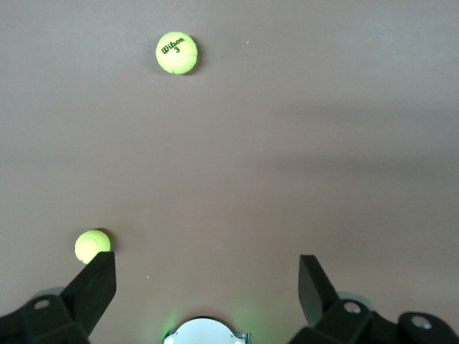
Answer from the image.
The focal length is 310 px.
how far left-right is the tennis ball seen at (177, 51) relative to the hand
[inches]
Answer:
2.7 inches to the left
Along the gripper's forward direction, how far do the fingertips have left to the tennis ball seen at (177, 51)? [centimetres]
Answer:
35.3 centimetres
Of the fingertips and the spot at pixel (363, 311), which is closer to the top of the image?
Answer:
the fingertips
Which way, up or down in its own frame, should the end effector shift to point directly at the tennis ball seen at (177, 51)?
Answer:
up
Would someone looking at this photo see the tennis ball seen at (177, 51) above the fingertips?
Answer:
yes
